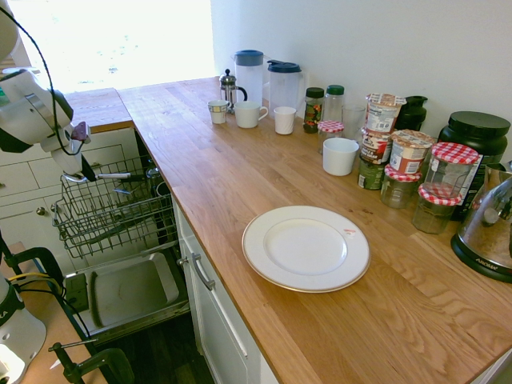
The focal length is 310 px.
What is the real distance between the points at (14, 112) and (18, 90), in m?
0.069
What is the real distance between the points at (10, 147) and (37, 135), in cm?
5.9
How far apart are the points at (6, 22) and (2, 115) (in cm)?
21.6
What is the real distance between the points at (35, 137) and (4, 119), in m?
0.066
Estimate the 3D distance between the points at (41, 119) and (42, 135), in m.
0.044
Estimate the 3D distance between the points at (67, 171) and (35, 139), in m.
0.132
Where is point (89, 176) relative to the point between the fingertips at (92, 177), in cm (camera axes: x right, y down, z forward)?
-0.1, -0.2, -1.8
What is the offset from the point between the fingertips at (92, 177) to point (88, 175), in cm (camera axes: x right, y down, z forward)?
-0.1, -0.4, -2.1
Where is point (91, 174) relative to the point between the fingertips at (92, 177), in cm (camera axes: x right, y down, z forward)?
0.8, -0.9, -2.1
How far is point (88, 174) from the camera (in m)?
0.963
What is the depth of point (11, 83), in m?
0.716
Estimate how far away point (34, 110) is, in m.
0.696
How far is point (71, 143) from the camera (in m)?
0.883
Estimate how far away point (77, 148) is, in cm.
90.3
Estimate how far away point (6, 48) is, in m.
0.560
